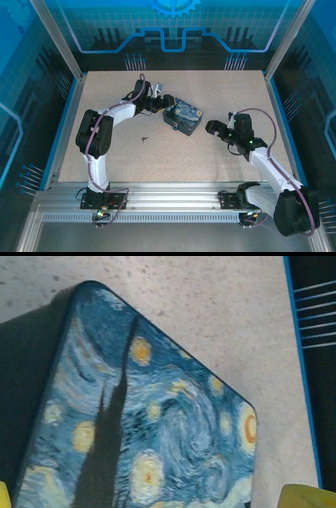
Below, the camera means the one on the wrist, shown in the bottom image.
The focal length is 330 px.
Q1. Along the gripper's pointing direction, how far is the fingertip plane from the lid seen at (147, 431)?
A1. 2.0 in.

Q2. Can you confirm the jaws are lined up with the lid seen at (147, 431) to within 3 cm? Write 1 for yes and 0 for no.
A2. 1

